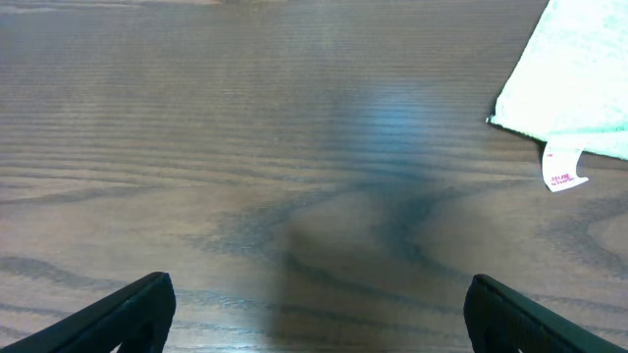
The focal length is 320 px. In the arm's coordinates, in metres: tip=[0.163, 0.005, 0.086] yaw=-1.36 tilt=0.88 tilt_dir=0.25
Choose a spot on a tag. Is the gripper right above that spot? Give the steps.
Tag: pixel (565, 146)
Going straight down, the gripper lands at: (322, 304)
Offset right in the picture ≈ 0.166 m
Offset up in the picture ≈ 0.099 m
Picture right, in the arm's axes = (cos(yaw), sin(yaw)) = (cos(-1.36), sin(-1.36)) = (0.209, -0.978)
Picture up, in the arm's axes = (-sin(yaw), cos(yaw)) = (0.978, 0.209)
Move = offset right × picture right + offset up × picture up = 0.166 × (0.209, -0.978) + 0.099 × (0.978, 0.209) = (0.132, -0.142) m
Target = tip + move = (0.163, 0.005) + (0.132, -0.142) = (0.295, -0.137) m
Length of the move = √(0.132² + (-0.142)²) = 0.194 m
Lined up (within 0.02 m)? 0.194 ≥ 0.02, so no
